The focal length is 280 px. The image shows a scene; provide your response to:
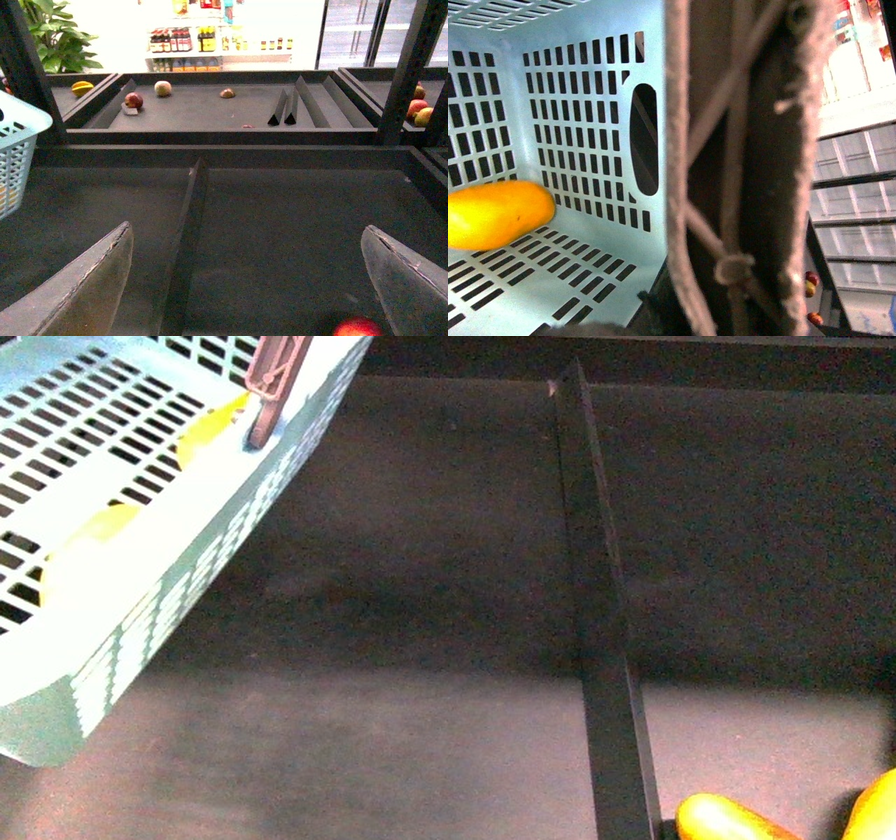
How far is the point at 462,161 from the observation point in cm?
27.4

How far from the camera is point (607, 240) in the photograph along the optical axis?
0.973ft

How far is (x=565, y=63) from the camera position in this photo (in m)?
0.257

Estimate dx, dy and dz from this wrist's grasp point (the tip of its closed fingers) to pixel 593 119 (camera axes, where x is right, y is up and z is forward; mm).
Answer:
(-84, 70, 164)

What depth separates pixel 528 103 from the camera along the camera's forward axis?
295mm

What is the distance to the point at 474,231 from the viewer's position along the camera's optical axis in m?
0.249

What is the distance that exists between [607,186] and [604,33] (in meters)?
0.138

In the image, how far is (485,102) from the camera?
0.280 metres

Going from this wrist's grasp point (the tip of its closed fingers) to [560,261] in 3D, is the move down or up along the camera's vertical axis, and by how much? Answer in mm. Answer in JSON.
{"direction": "down", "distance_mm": 69}

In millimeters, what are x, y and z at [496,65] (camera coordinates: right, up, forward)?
(-176, 107, 279)

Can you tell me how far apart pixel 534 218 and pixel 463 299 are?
0.091m

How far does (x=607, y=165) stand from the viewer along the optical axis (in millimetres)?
272

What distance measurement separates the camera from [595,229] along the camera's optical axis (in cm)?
30.1

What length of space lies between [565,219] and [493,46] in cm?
19.1

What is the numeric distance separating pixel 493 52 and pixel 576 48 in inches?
3.79

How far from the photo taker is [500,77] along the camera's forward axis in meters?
0.284

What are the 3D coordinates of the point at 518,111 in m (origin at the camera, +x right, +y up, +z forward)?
(-0.166, 0.065, 0.302)

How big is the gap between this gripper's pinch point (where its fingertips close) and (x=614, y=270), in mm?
192

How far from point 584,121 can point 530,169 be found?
0.102 m

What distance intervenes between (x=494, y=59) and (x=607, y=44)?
130 mm

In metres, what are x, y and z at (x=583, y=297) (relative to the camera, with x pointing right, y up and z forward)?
(-0.075, -0.106, 0.235)
